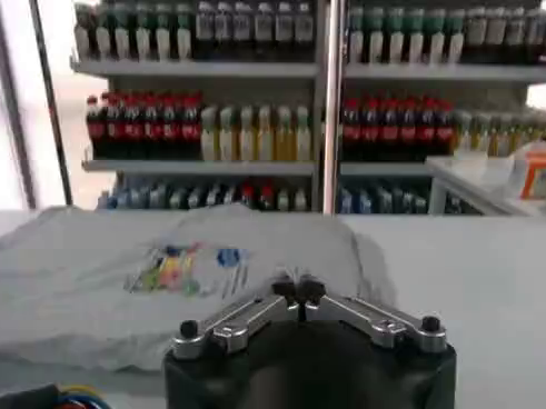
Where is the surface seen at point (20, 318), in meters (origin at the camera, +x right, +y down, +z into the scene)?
(-0.262, 0.119, 0.389)

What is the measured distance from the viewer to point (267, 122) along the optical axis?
4.538ft

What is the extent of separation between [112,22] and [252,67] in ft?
1.725

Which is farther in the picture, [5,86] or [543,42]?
[5,86]

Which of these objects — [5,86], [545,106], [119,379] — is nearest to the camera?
[119,379]

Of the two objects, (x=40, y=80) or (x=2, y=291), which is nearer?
(x=2, y=291)

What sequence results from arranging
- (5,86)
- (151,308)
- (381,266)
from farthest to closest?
(5,86) → (381,266) → (151,308)

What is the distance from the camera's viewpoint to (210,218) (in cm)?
66.2

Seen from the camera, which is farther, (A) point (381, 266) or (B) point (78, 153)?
(B) point (78, 153)

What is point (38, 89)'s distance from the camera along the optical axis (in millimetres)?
1980

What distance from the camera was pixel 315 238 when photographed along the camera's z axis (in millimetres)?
585

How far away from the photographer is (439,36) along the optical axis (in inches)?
50.84

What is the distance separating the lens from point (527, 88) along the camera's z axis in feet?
5.307

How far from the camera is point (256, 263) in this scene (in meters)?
0.502

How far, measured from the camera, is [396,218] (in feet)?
2.198

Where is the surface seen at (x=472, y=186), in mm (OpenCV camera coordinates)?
(515, -47, 926)

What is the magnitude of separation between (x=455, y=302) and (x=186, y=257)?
1.151ft

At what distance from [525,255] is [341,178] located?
3.584 ft

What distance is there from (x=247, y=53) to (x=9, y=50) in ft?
4.546

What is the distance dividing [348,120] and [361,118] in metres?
0.053

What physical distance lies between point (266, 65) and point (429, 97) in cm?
77.5

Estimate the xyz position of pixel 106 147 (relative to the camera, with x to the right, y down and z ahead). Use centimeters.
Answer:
(-64.1, -22.0, 144.5)

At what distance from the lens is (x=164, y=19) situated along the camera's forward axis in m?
1.324
